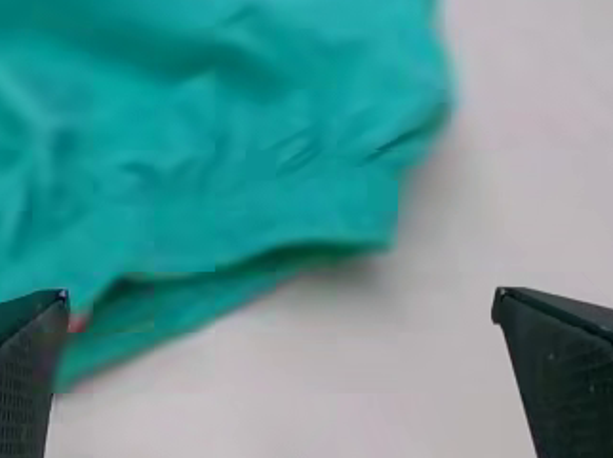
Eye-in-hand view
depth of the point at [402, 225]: 10.1 in
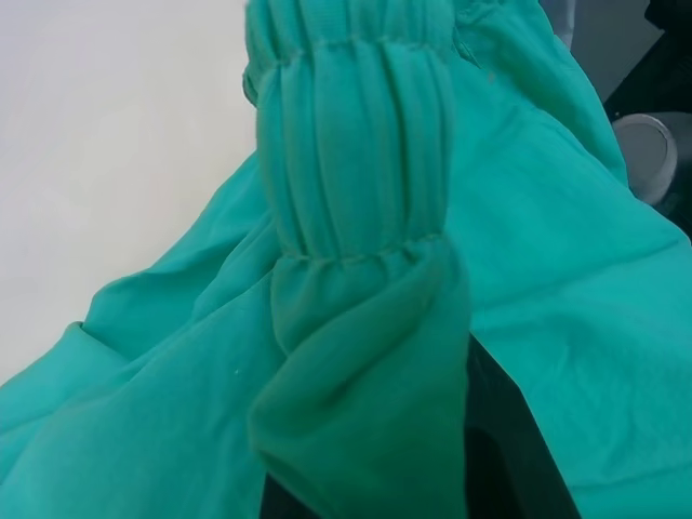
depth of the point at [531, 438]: 2.5 in
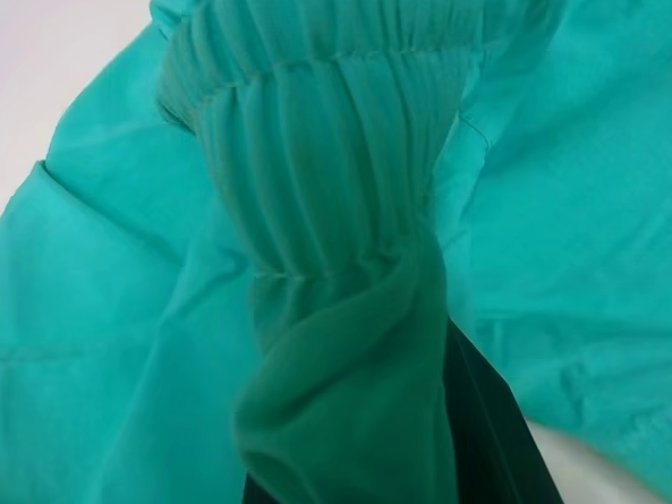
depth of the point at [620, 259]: 5.4 in
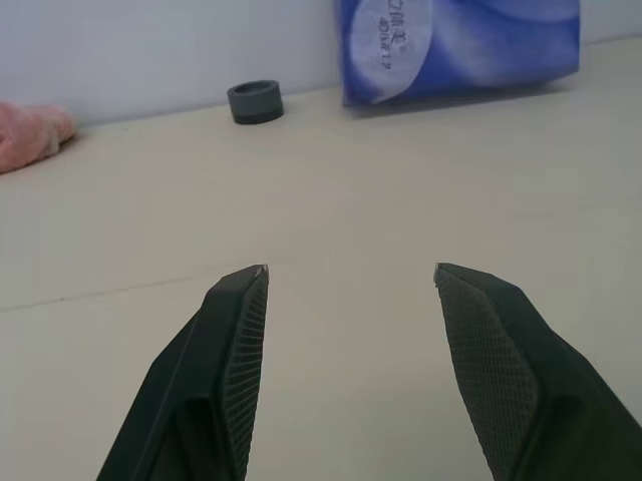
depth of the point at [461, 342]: 3.4 in
